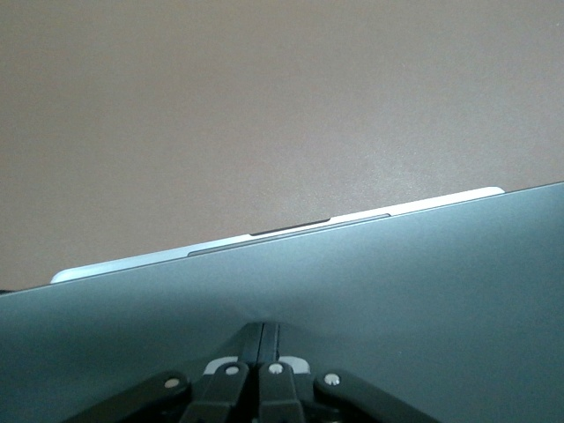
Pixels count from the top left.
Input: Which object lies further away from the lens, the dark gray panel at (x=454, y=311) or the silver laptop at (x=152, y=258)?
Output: The silver laptop.
